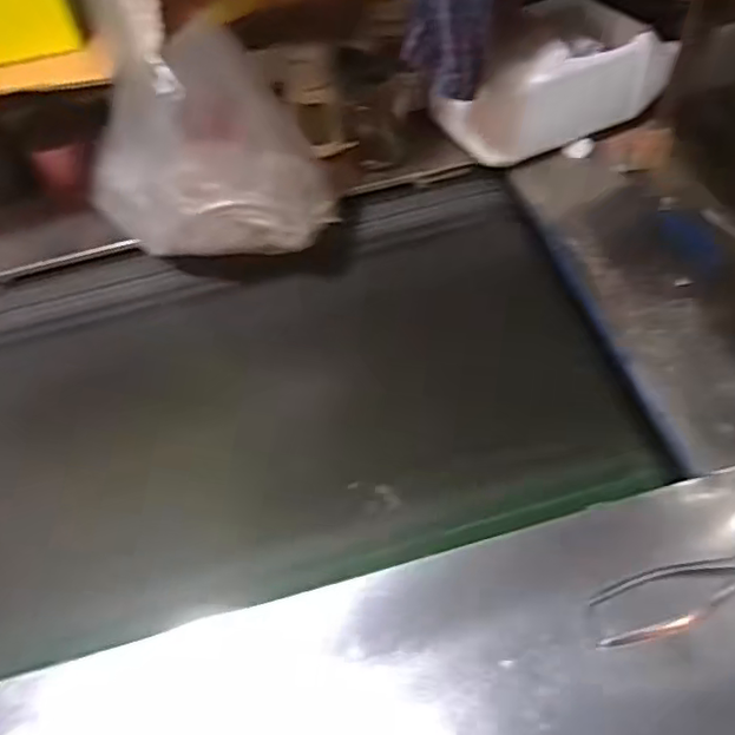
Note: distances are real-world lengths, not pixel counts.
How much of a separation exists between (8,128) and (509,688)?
869 mm

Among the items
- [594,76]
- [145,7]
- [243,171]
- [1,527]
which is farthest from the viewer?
[594,76]

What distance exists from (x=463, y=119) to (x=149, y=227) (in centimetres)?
40.8

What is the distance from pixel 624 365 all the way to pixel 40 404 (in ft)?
2.078

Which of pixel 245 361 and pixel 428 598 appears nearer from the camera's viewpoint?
pixel 428 598

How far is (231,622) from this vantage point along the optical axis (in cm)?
56.3

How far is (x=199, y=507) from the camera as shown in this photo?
0.835 metres

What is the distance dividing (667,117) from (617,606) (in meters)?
0.650

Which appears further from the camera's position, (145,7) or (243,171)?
(243,171)

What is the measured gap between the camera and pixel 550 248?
0.811 metres

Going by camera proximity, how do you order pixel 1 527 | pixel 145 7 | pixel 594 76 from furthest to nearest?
pixel 594 76
pixel 1 527
pixel 145 7

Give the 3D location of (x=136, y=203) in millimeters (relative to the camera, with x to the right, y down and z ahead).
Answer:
(-246, -175, 741)

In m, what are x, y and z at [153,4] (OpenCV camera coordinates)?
(-0.160, -0.273, 0.519)

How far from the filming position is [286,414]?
34.23 inches

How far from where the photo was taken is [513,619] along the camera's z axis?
0.560 m

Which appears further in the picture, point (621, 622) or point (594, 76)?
point (594, 76)

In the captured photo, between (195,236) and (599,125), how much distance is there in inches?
20.41

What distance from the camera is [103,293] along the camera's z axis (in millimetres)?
839

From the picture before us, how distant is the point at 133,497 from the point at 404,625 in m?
0.386

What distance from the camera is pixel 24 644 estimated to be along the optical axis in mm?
657

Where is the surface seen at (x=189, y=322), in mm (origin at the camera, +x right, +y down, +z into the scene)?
(-216, -55, 847)

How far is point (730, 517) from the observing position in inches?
22.65

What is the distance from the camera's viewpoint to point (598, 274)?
0.760m
